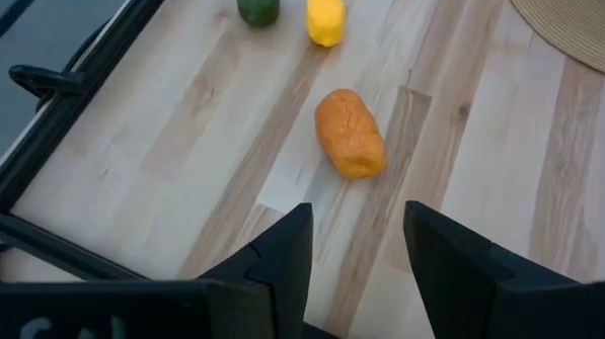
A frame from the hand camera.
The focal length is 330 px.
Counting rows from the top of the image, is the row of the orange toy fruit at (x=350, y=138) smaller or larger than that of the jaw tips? smaller
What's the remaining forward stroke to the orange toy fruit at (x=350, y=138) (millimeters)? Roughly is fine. roughly 194 mm
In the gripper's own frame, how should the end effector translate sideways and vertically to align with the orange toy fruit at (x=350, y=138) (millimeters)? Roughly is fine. right: 10 mm and down: 29 mm
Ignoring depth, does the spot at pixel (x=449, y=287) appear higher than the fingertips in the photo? no
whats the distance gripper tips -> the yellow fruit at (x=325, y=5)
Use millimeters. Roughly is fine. roughly 315 mm
